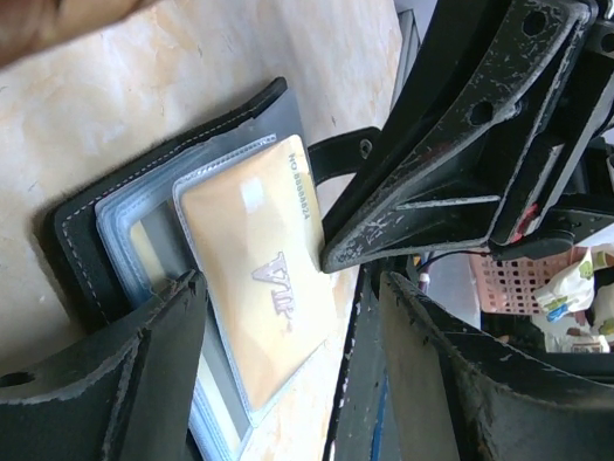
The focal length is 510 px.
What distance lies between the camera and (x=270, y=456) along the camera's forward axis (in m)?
0.209

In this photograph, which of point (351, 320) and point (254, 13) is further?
point (351, 320)

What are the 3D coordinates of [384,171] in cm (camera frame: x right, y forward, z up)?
(2.9, 19.4, 2.3)

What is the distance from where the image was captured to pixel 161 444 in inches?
3.97

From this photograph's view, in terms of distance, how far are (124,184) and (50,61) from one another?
3.5cm

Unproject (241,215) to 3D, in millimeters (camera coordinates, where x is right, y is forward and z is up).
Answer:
(-21, 161, 5)

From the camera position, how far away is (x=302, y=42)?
0.282m

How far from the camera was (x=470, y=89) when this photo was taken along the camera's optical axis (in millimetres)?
184

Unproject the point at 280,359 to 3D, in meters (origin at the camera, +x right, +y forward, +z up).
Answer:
(-0.010, 0.186, -0.047)

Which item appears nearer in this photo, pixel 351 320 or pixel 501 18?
pixel 501 18

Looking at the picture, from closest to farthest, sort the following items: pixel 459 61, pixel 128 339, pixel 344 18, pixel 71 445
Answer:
1. pixel 71 445
2. pixel 128 339
3. pixel 459 61
4. pixel 344 18

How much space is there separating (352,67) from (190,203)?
257mm

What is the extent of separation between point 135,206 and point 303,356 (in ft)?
0.314

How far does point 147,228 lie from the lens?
0.452 feet

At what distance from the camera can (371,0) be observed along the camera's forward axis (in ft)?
1.461

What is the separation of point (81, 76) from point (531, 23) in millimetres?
146

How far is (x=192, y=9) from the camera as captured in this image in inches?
7.21

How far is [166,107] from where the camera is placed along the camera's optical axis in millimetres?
165

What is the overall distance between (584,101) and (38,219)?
0.189 meters

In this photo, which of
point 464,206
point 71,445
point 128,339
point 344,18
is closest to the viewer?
point 71,445

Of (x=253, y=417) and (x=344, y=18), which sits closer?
(x=253, y=417)

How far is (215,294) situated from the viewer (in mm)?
158

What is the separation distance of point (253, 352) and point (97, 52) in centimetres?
10.7
